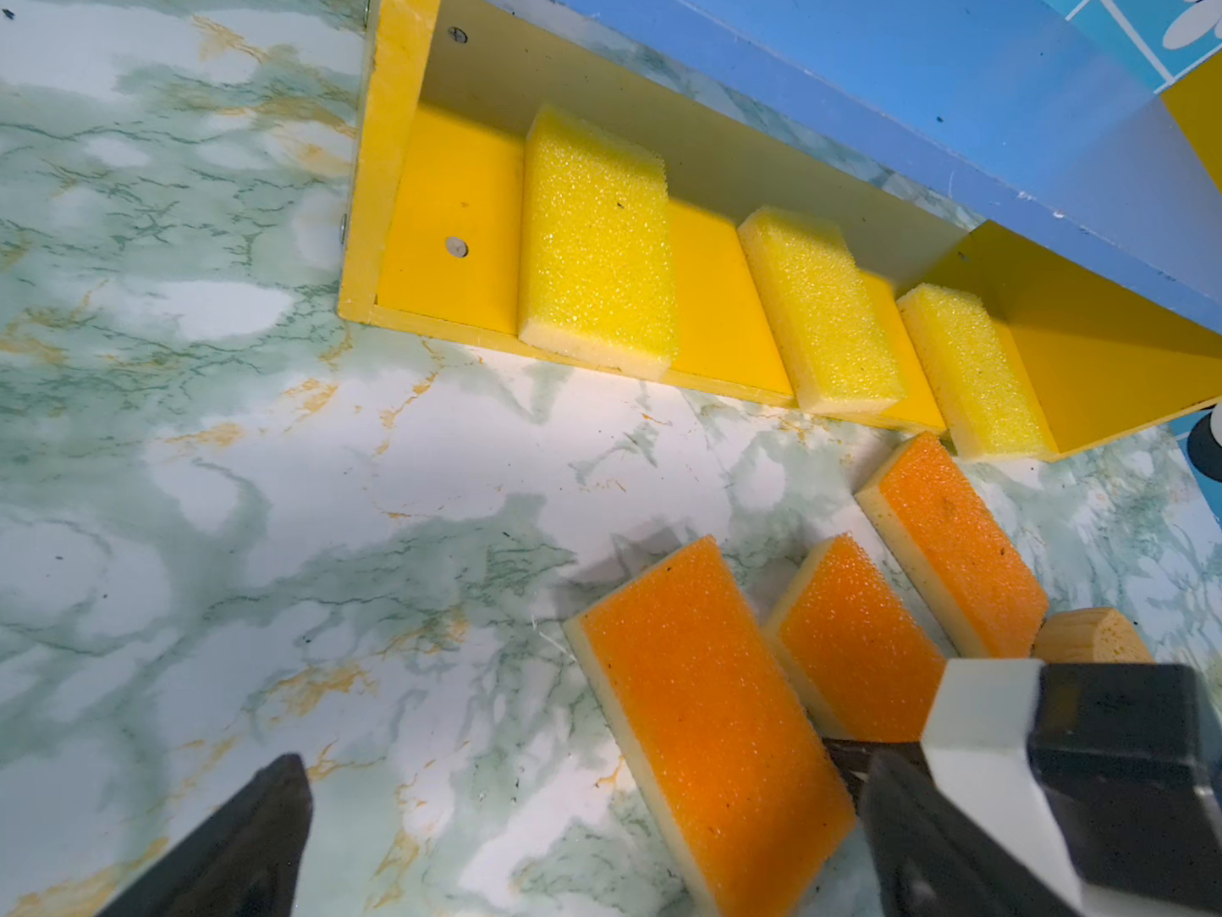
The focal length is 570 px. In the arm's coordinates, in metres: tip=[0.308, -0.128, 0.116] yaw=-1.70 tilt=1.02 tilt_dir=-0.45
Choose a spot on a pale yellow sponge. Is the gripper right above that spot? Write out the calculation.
Pale yellow sponge: at (596, 226)
Spot straight below the gripper: (422, 779)
Gap right in the image ~ 0.043 m
Gap up in the image ~ 0.207 m
Image right, in the arm's axes = (cos(yaw), sin(yaw)) = (cos(-1.70), sin(-1.70)) = (-0.129, -0.992)
Image up, in the arm's axes = (-sin(yaw), cos(yaw)) = (0.992, -0.129)
Move = gap right * image right + gap up * image up = 0.043 * (-0.129, -0.992) + 0.207 * (0.992, -0.129) = (0.200, -0.069) m
Goal = tip + move = (0.308, -0.128) + (0.200, -0.069) = (0.508, -0.197) m
Length of the move = sqrt(0.200**2 + (-0.069)**2) = 0.212 m
Lined up (within 0.02 m)? 0.212 >= 0.02, so no
